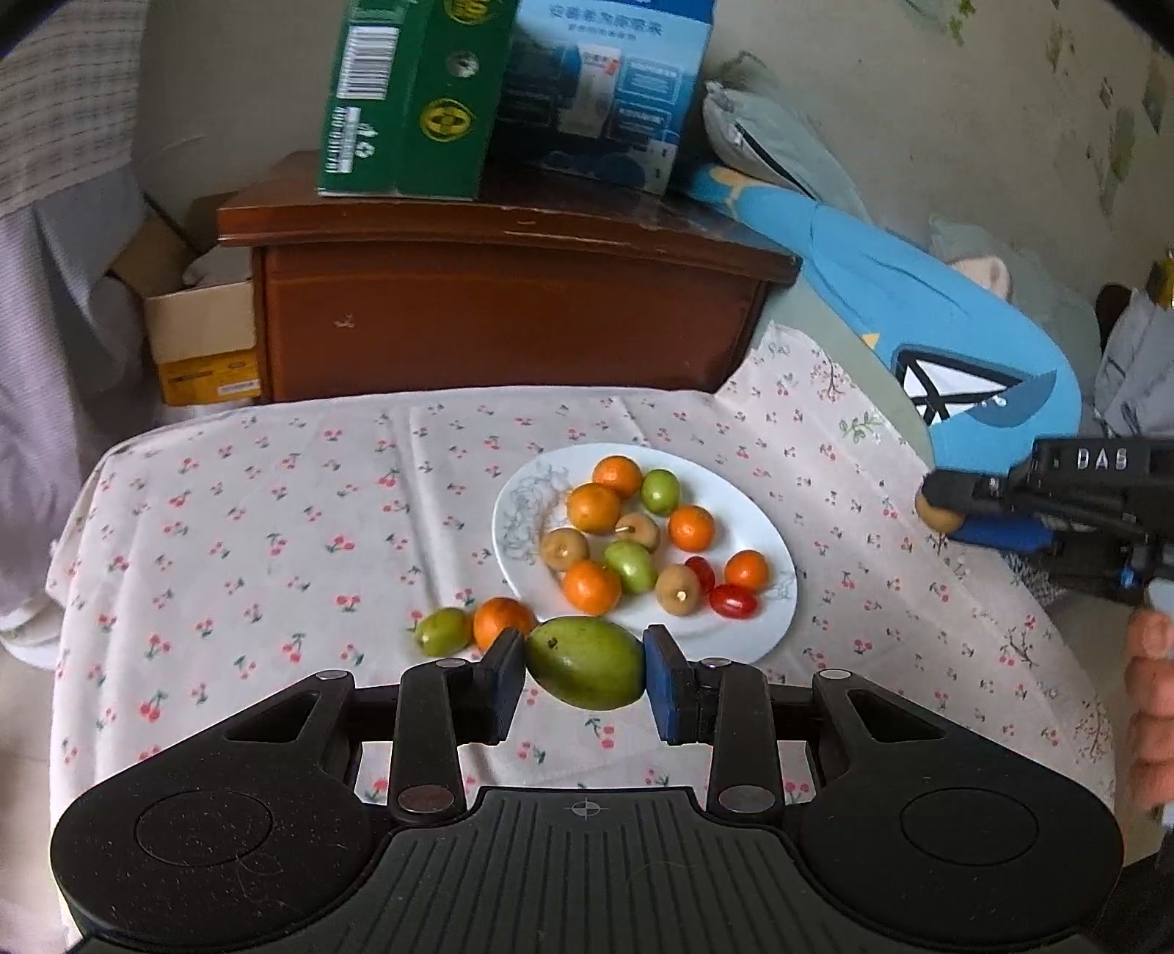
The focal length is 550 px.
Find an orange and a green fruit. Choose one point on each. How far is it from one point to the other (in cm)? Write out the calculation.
Orange: at (593, 591), depth ≈ 29.5 cm
Green fruit: at (588, 664), depth ≈ 13.6 cm
Gap in the image plane ≈ 0.6 cm
Depth gap = 29.5 − 13.6 = 15.9 cm
Straight-line distance = √(gap in the image plane² + depth gap²) = √(0.6² + 15.9²) = 15.9 cm
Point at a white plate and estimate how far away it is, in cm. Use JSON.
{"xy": [532, 501], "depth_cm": 36.0}
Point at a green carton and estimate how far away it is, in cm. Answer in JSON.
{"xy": [417, 67], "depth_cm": 25.3}
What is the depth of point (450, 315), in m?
0.402
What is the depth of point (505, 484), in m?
0.384
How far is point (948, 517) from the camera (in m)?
0.205
